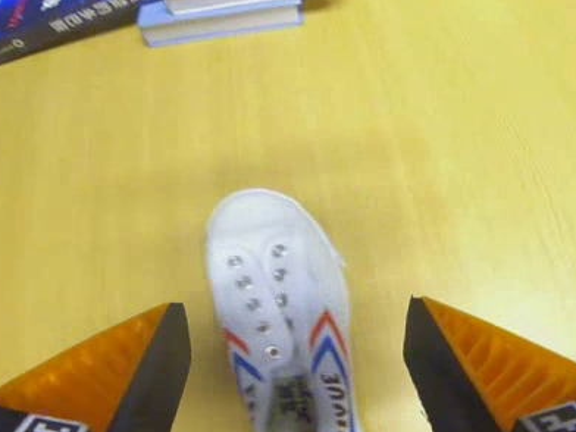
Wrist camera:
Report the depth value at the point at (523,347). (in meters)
Depth: 0.115 m.
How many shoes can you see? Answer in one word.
One
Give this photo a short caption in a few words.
Gripper reaching for a white shoe
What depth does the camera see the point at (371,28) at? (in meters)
Close to 0.407 m.
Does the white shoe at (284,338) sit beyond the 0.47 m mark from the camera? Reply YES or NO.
NO
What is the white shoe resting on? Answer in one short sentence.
The white shoe is resting on a yellow wooden surface.
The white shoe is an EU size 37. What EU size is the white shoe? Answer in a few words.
EU size 37
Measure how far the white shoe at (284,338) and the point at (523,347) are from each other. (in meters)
~0.178 m
